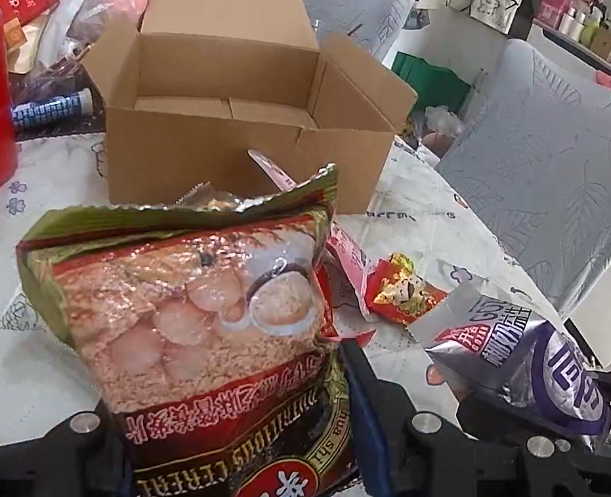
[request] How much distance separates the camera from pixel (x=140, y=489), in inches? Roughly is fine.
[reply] 3 in
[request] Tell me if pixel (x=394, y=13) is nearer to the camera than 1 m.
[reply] Yes
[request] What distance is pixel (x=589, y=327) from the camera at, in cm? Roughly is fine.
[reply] 138 cm
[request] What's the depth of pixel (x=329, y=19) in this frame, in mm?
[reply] 762 mm
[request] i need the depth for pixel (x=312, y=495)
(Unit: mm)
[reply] 86 mm
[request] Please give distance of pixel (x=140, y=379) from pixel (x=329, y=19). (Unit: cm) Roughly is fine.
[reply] 87 cm
